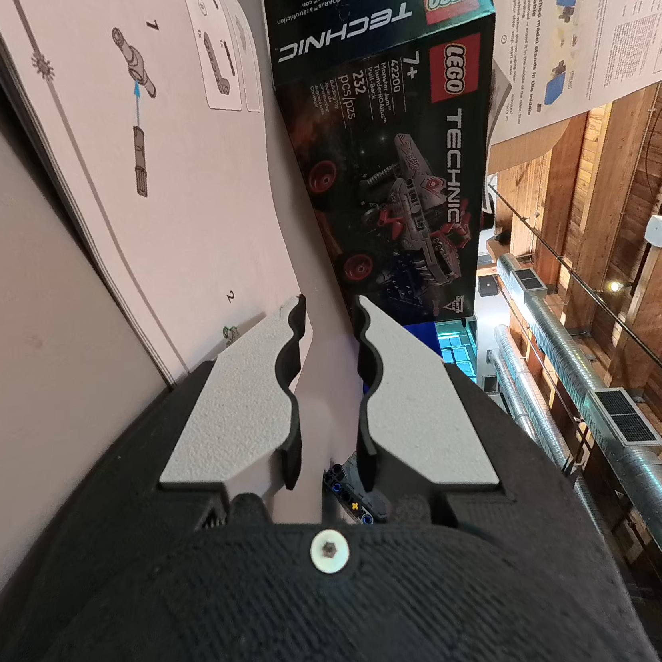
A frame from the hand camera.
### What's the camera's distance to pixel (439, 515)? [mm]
64 millimeters from the camera.

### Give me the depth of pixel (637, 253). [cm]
I'd estimate 368.6 centimeters.

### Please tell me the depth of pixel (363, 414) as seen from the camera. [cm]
Approximately 7.8 centimeters.

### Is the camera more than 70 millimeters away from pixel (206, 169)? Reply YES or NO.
YES

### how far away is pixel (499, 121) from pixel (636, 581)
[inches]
Looks like 223.7 inches.

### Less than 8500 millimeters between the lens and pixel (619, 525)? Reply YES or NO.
YES

